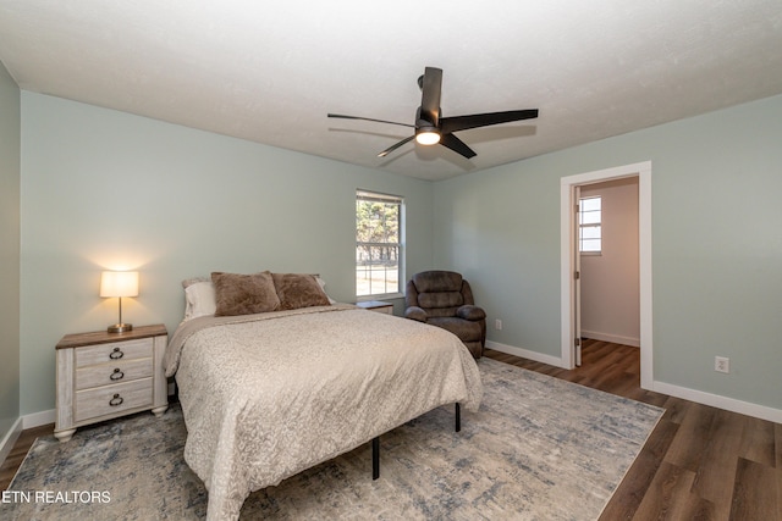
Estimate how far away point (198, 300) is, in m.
2.811
